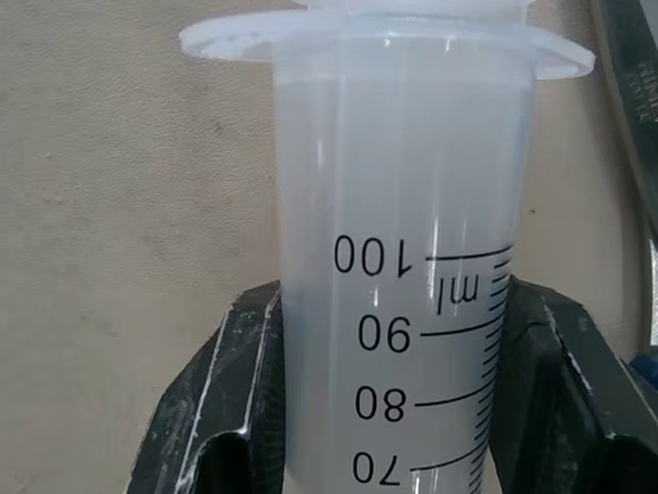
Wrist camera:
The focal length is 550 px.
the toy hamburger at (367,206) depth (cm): Not found.
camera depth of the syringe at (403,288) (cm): 7.3
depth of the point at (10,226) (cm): 11.8
